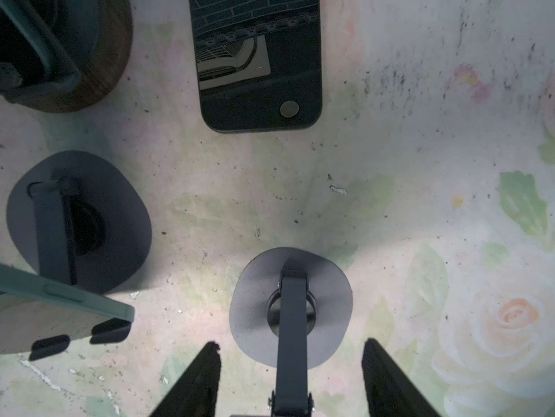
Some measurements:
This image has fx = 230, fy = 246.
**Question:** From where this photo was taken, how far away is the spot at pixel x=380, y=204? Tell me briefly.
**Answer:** That's 15.3 cm.

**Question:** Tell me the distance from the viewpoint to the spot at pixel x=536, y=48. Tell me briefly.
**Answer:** 14.3 cm or so.

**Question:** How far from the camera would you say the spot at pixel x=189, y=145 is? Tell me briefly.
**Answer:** Somewhere near 15.0 cm.

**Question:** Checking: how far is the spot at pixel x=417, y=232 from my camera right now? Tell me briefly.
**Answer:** Roughly 15.6 cm.

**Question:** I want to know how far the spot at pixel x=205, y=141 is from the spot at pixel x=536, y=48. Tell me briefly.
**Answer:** Close to 21.4 cm.

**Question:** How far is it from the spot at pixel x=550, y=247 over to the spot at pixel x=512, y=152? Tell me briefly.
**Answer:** Around 7.3 cm.

